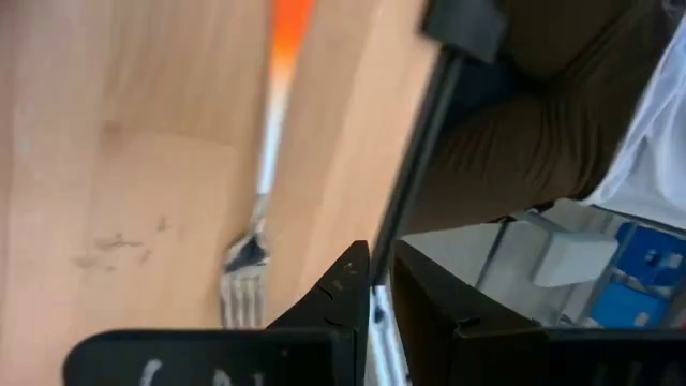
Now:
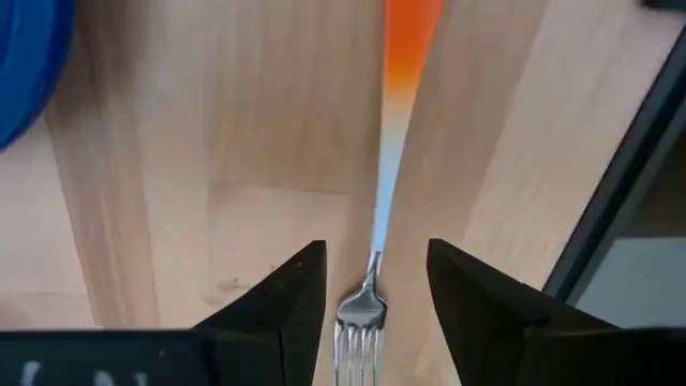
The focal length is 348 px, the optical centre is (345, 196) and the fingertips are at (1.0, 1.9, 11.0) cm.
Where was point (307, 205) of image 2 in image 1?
[198, 154]
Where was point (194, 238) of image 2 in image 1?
[74, 186]
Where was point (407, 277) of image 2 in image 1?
[285, 221]
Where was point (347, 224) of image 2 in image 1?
[235, 174]
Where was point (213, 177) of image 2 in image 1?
[108, 119]
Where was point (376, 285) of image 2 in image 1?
[263, 233]
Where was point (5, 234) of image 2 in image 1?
out of view
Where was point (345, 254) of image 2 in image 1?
[232, 203]
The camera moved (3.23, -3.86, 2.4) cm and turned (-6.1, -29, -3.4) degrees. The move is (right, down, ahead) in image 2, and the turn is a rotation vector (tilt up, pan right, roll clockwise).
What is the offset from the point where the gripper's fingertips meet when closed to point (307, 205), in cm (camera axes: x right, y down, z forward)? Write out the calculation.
Match in image 1: (198, 154)
Lens distortion: small
With the camera's turn undone = (198, 154) rotated by (6.1, 29, 3.4) degrees = (385, 116)
Shift in y = 116 − 205 = -89 px
Pixels from centre = 116 − 196 = -80 px
Depth = (focal length × move down − pixels from centre × move ahead) ÷ shift = (348 × (-3.86) − (-80) × 2.4) ÷ (-89) = (-1343.28 − (-192)) ÷ (-89) = -1151.28 ÷ (-89) = 12.9 cm
Right of the camera = (x − centre x) × depth ÷ focal length = (307 − 345) × 12.9 ÷ 348 = -1.4 cm
Down from the camera = (y − centre y) × depth ÷ focal length = (205 − 196) × 12.9 ÷ 348 = 0.3 cm
Offset = (right, down, depth) − fingertips = (-1.4, 0.3, 12.9) − (1.0, 1.9, 11.0) = (-2.4, -1.6, 1.9) cm
Between the fingers? no
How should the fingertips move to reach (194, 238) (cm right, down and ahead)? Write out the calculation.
Match in image 1: (74, 186)
Lens distortion: small
With the camera's turn undone = (74, 186) rotated by (6.1, 29, 3.4) degrees = (291, 145)
Shift in x = 291 − 194 = 97 px
Pixels from centre = 291 − 345 = -54 px
Depth = (focal length × move right − pixels from centre × move ahead) ÷ shift = (348 × 3.23 − (-54) × 2.4) ÷ 97 = (1124.04 − (-129.6)) ÷ 97 = 1253.64 ÷ 97 = 12.9 cm
Right of the camera = (x − centre x) × depth ÷ focal length = (194 − 345) × 12.9 ÷ 348 = -5.6 cm
Down from the camera = (y − centre y) × depth ÷ focal length = (238 − 196) × 12.9 ÷ 348 = 1.6 cm
Offset = (right, down, depth) − fingertips = (-5.6, 1.6, 12.9) − (1.0, 1.9, 11.0) = (-6.6, -0.3, 1.9) cm
Between the fingers? no
